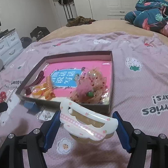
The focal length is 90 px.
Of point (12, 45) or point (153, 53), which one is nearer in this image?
point (153, 53)

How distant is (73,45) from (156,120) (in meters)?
0.505

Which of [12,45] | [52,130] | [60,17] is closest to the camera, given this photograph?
[52,130]

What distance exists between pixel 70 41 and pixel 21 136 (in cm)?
61.4

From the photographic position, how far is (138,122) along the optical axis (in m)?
0.158

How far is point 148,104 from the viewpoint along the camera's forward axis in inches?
7.08

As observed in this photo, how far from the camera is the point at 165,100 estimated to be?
0.560 feet

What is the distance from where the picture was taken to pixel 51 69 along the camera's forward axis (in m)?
0.380

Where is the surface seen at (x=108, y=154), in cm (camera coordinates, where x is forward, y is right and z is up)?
(12.8, 4.2, -12.4)

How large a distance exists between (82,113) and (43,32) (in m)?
2.467

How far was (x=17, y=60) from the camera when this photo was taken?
22.81 inches

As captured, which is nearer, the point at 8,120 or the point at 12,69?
the point at 8,120

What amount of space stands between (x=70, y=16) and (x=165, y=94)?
348.5 cm

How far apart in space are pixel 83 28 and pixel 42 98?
997mm

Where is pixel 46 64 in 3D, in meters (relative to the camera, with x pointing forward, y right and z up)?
(0.423, -0.180, 0.094)

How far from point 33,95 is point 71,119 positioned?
0.767 ft

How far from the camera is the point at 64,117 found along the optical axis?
0.106 meters

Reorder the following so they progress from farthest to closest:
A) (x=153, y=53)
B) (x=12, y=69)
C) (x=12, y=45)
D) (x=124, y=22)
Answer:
(x=12, y=45) → (x=124, y=22) → (x=12, y=69) → (x=153, y=53)

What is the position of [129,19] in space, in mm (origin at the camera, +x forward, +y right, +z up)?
(917, 590, 864)

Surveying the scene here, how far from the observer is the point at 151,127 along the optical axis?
138 millimetres

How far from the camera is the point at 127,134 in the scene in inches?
2.64

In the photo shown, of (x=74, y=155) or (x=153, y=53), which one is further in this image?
(x=153, y=53)

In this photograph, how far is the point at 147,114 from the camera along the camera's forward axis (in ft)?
0.538
